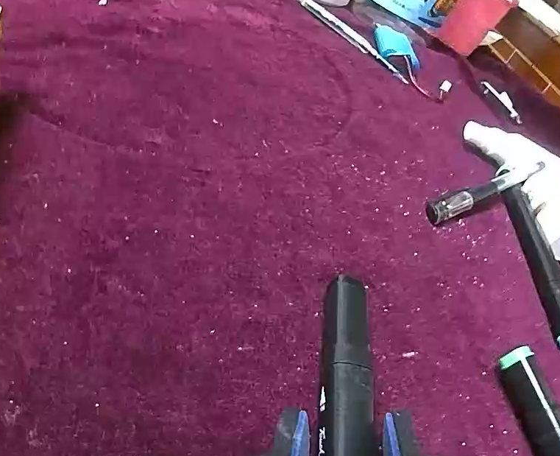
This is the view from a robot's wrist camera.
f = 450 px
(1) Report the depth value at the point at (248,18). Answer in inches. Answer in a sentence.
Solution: The camera is 13.0 in from the point at (248,18).
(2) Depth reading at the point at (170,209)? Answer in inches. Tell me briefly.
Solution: 6.5 in or so.
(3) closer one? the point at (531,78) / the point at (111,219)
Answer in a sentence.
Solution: The nearer one is the point at (111,219).
